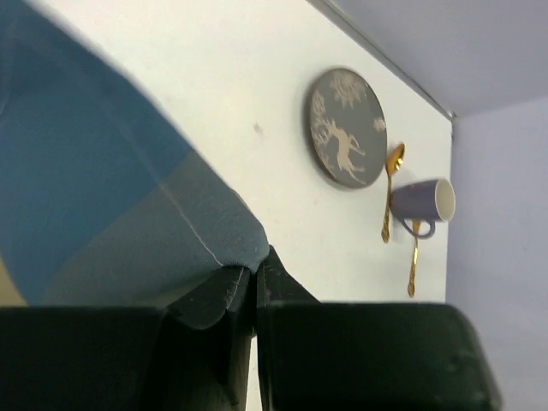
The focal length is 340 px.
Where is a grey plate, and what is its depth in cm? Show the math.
Position in the image: (347, 119)
Endpoints: (334, 69), (361, 187)
Span in pixels = √((361 - 334)² + (187 - 69)²) = 121 px
True span ≈ 20.8 cm
Distance = focal length · true span / span in pixels = 340 · 20.8 / 121 = 58.4 cm
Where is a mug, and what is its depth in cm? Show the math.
Position in the image: (426, 200)
Endpoints: (394, 214), (455, 204)
Span in pixels = √((455 - 394)² + (214 - 204)²) = 62 px
True span ≈ 11.4 cm
Distance = focal length · true span / span in pixels = 340 · 11.4 / 62 = 62.5 cm
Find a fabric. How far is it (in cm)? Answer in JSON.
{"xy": [116, 216], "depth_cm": 14.6}
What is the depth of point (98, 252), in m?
0.148
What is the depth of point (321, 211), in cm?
55.0
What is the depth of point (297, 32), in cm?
53.9
